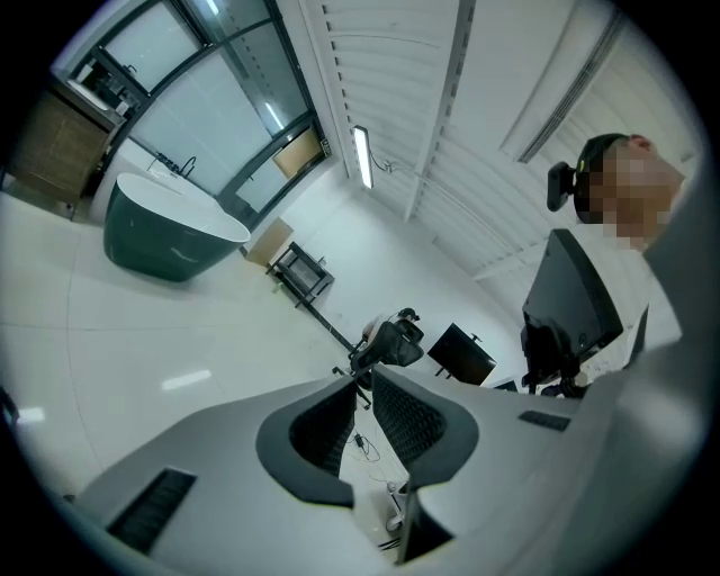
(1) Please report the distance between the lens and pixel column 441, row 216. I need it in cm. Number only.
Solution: 271.6
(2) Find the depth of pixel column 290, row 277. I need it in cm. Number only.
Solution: 299.2
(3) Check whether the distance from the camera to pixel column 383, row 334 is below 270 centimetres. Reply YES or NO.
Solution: YES.
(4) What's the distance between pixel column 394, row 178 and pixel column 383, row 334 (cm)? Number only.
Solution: 269.2
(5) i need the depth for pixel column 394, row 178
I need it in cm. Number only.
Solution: 275.4
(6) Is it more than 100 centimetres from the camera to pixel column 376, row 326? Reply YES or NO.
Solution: YES.
